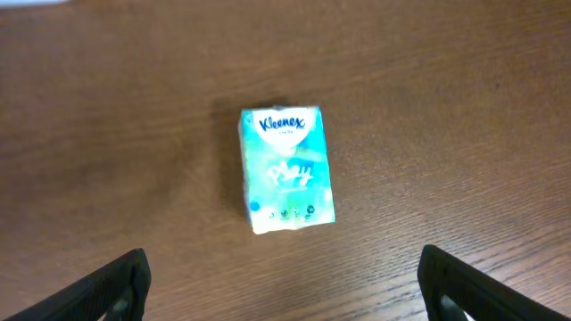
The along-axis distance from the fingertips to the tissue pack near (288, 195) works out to 77 mm.
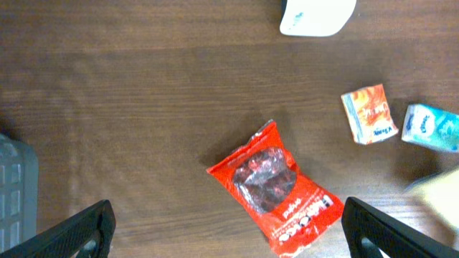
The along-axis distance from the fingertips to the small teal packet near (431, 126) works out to 226 mm.
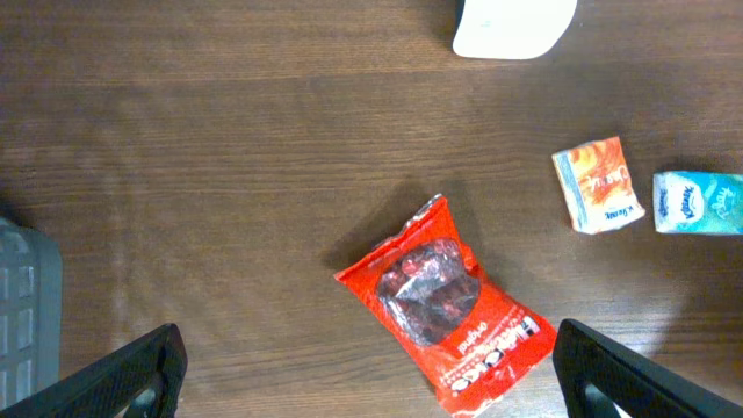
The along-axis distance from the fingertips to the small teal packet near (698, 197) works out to 229 mm.
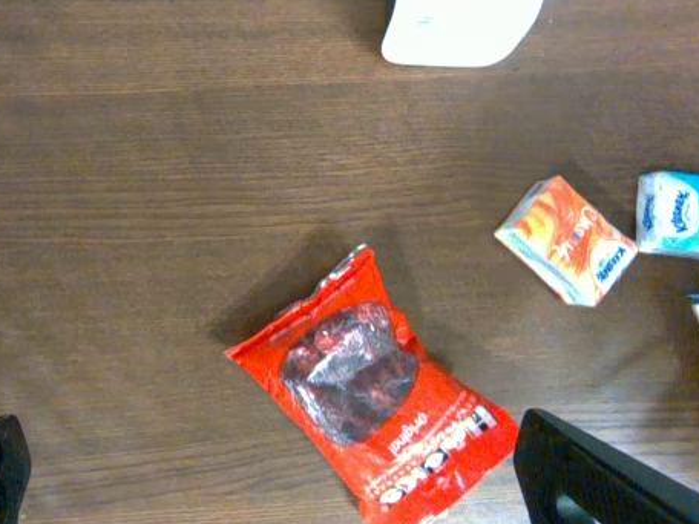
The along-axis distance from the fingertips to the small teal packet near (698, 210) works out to 244 mm.
